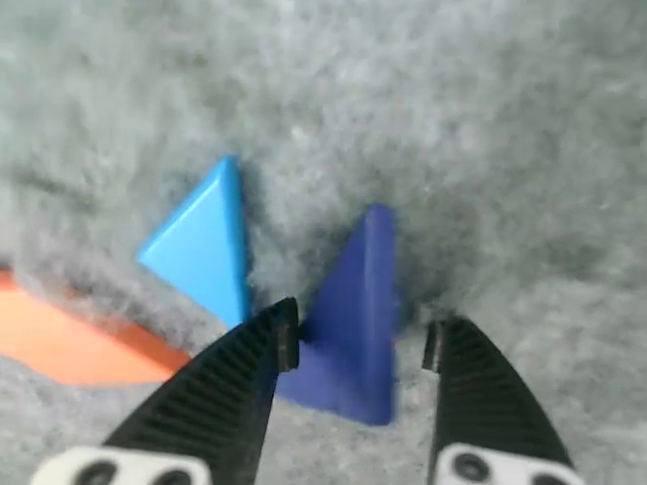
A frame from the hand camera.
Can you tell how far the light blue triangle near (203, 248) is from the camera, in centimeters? 10.5
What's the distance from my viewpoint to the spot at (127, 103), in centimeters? 9.6
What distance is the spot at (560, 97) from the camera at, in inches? 3.5
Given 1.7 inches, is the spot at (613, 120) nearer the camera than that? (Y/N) N
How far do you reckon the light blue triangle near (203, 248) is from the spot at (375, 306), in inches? 1.6
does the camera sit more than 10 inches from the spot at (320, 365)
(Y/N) N
